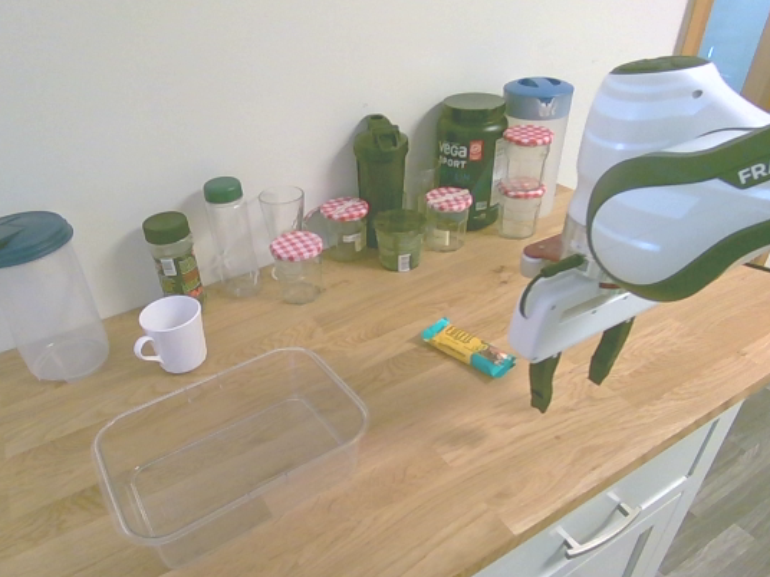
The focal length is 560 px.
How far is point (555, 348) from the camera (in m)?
0.544
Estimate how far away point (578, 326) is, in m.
0.545
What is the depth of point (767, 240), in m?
0.321
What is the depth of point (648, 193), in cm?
35.6
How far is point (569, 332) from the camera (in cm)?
54.2
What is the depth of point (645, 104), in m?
0.424
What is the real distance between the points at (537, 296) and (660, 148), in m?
0.150
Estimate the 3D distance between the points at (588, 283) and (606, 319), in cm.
7.0
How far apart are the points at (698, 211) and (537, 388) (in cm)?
30.7
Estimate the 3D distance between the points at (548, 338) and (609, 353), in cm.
14.6
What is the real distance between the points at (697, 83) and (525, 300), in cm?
20.5
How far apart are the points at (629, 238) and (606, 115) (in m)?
0.137
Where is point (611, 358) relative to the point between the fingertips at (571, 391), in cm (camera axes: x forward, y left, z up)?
-1.7, -3.8, 3.9
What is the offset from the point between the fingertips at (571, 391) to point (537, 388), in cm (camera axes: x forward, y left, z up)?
-3.1, 4.9, 0.7
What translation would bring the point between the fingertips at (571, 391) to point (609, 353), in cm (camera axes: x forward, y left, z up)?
-1.7, -3.6, 4.4
